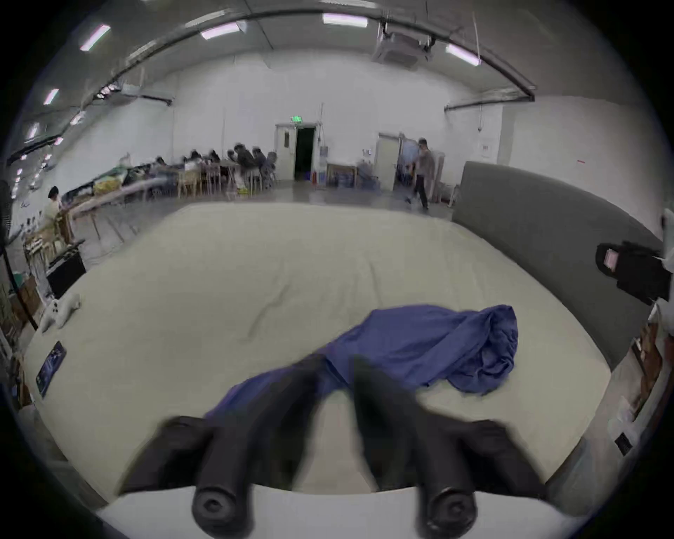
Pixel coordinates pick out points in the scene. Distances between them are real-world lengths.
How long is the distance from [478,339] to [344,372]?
259 millimetres

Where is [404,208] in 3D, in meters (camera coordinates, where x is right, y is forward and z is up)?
(1.630, 4.538, 1.499)

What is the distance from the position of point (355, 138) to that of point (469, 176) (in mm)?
6262

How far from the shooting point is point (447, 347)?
284 millimetres

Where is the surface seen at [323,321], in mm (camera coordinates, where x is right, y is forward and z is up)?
(-26, 375, -98)

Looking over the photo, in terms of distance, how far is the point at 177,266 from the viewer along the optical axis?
0.47 metres

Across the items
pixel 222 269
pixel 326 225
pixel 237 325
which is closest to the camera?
pixel 237 325

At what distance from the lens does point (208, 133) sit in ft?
16.91

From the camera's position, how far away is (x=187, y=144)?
5.16 m

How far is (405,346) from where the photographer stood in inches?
11.83

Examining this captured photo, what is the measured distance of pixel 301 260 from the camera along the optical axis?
57.6cm

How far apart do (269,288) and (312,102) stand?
746.5 cm

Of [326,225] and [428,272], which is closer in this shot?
[428,272]

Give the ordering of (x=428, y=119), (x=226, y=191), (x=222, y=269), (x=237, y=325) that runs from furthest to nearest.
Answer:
(x=428, y=119)
(x=226, y=191)
(x=222, y=269)
(x=237, y=325)

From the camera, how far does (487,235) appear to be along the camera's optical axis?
100.2 cm

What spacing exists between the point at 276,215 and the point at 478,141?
9.37m

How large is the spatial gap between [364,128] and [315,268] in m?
7.29

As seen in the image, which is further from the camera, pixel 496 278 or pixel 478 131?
pixel 478 131

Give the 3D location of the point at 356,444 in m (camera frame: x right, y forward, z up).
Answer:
(0.024, 0.184, -0.216)

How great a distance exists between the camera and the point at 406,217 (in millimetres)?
1231

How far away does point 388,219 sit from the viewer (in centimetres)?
109.3

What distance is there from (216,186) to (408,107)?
6958mm

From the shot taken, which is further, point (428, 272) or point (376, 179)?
point (376, 179)
